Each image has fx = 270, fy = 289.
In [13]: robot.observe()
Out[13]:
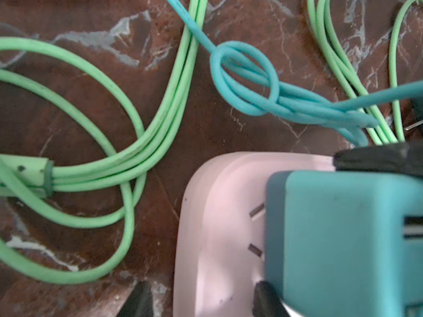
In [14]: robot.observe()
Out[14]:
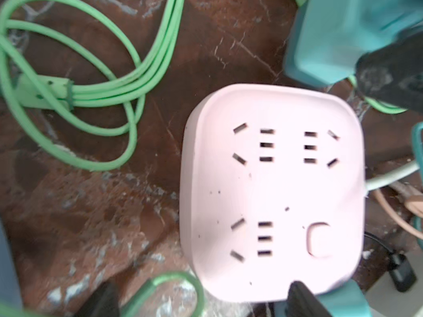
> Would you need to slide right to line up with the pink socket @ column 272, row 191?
Yes.
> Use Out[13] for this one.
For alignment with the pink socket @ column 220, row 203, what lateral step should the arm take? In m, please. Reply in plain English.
To be in line with the pink socket @ column 220, row 203, the fingertips should slide 0.007 m to the right.
